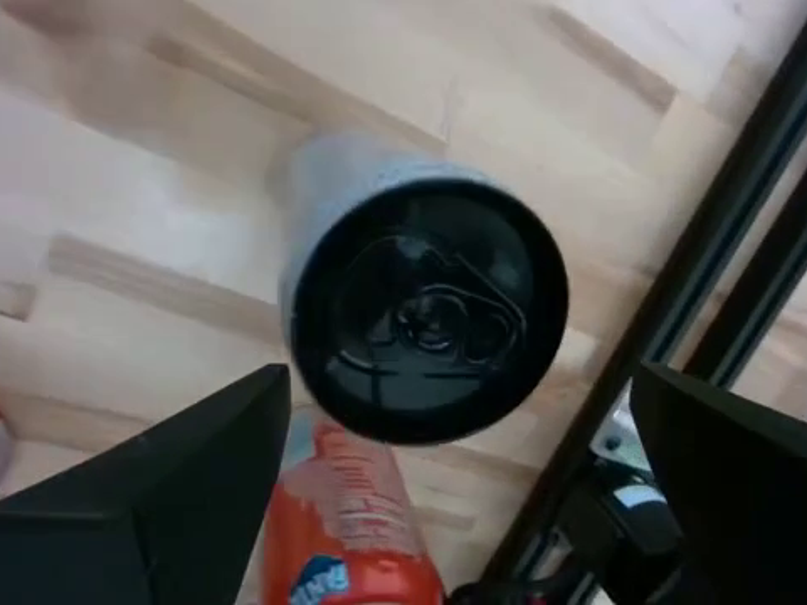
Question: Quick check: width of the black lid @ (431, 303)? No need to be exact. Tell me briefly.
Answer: I'd put it at 6 cm.

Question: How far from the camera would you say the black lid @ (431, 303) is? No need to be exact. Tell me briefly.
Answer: About 10 cm.

